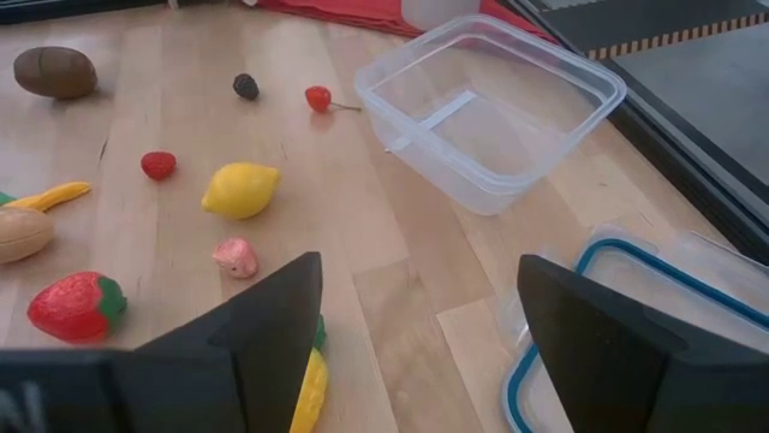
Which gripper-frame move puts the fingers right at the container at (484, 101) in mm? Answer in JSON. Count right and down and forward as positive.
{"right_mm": 94, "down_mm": -22, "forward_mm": 326}
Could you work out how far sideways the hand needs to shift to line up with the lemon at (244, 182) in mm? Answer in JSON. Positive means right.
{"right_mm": -116}
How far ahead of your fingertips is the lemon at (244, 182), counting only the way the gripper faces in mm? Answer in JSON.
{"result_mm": 189}
